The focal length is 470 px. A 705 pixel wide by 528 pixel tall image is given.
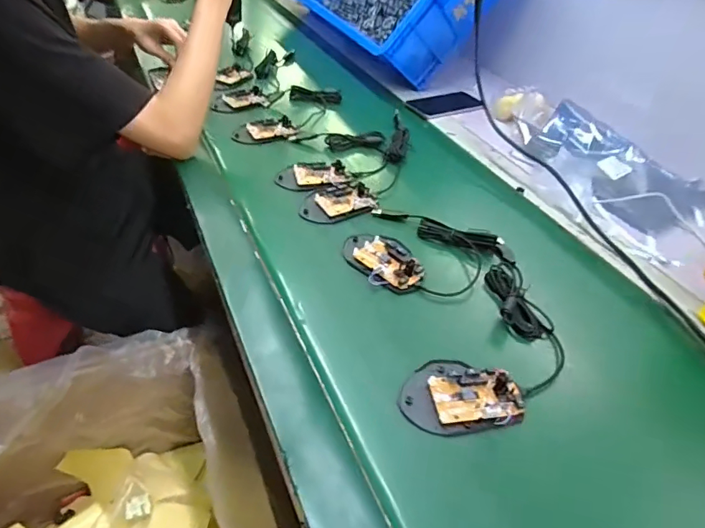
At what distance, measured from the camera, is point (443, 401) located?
406 millimetres

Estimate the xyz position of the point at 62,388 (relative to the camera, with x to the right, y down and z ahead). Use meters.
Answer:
(-0.396, 0.171, 0.638)

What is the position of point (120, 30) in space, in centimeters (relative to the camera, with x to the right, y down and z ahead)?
(-42.7, -42.9, 86.0)

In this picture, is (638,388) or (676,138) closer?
(638,388)

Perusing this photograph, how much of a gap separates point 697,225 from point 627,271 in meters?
0.194

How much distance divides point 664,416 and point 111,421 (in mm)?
718

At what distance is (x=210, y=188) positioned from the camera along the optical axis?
0.644 meters

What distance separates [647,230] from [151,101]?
2.293 ft

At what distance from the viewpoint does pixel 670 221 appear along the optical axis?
65.0cm

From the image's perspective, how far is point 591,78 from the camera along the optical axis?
0.971m

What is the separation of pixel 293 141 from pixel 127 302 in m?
0.426

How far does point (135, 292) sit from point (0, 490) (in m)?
0.348

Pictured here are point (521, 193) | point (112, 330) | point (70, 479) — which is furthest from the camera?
point (112, 330)

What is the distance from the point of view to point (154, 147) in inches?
24.86

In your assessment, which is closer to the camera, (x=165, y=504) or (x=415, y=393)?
(x=415, y=393)

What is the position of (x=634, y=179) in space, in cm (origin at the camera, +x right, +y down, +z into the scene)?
(44.8, -13.5, 74.3)

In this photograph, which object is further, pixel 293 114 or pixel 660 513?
pixel 293 114

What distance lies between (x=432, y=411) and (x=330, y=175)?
0.380m

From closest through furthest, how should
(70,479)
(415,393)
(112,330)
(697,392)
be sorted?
(415,393), (697,392), (70,479), (112,330)

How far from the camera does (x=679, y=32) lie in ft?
2.770

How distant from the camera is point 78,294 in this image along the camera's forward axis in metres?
0.823

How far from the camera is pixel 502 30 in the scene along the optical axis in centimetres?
99.4

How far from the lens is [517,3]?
38.00 inches
